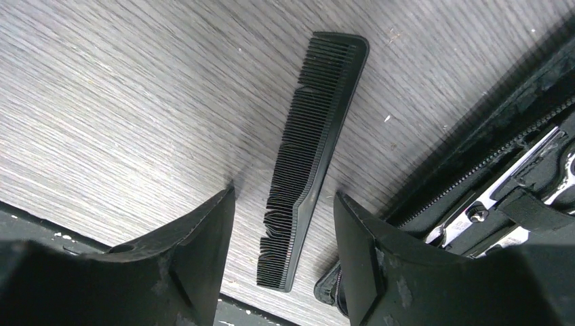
Seen from the camera, point (x=472, y=301) lies at a depth of 0.04 metres.
The vector from point (x=148, y=115) to point (x=418, y=126) has a length of 0.11 metres.
Seen from the camera, point (x=250, y=191) lies at a depth of 0.15 metres.
Point (x=262, y=264) and point (x=11, y=198) sit about 0.15 metres from each other.
